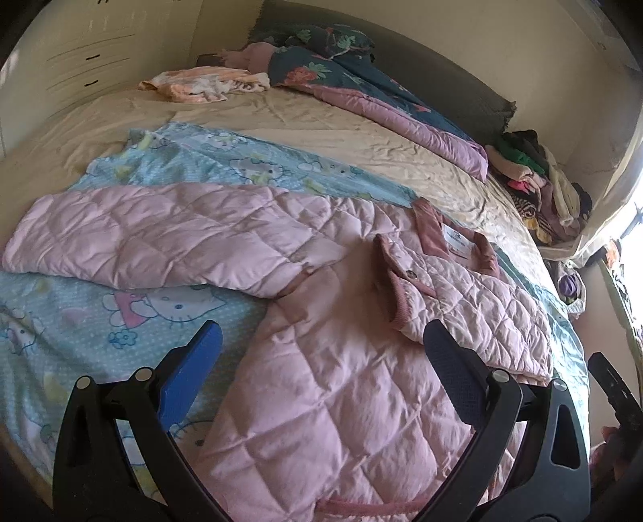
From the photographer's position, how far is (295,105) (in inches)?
32.16

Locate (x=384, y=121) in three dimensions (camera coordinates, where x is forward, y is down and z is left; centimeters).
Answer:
(97.5, -60.5, -28.5)

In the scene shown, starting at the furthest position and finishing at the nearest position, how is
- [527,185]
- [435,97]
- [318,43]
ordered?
[435,97] > [527,185] > [318,43]

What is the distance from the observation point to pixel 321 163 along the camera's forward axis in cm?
48.9

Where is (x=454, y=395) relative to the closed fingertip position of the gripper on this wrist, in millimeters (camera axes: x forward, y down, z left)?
(-57, 19, -51)

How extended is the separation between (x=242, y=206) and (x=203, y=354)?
22.6cm

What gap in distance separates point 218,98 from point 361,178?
0.58m

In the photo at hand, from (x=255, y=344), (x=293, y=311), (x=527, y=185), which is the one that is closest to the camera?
(x=255, y=344)

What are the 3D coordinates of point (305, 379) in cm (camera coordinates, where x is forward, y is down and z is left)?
(18.3, 10.0, 1.3)

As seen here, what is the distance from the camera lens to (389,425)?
0.17 metres

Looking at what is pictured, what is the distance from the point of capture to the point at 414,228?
39.6 cm

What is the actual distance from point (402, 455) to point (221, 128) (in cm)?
67.2

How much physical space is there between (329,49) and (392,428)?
1443 mm

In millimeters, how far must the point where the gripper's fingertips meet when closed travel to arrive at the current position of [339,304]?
117

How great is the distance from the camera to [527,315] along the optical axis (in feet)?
1.05

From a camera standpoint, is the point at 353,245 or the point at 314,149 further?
the point at 314,149

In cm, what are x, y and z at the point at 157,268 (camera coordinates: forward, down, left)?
(19.0, 1.2, 15.0)

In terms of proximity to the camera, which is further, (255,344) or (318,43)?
(318,43)

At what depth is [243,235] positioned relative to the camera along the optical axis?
24.3cm

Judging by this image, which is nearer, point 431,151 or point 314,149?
point 314,149

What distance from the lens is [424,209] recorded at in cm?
42.1

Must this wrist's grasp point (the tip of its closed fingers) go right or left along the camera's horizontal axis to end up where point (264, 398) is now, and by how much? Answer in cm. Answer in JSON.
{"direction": "left", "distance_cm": 4.2}

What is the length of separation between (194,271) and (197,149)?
31.6cm

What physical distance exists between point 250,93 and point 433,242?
2.767 feet

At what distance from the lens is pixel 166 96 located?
1.864 ft

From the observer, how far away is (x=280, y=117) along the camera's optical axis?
66.5 centimetres

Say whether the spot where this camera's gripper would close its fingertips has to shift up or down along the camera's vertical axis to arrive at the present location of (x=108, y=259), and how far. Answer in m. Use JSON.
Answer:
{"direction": "up", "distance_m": 0.031}
